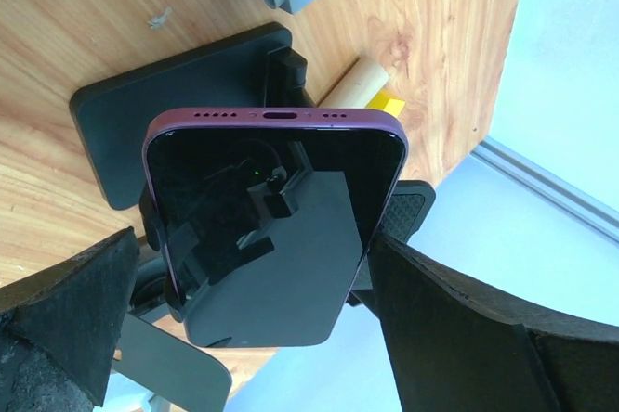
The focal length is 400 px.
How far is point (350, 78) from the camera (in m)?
0.264
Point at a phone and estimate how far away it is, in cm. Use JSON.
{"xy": [272, 179], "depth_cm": 10.9}
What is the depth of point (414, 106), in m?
0.375
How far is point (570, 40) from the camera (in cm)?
38.0
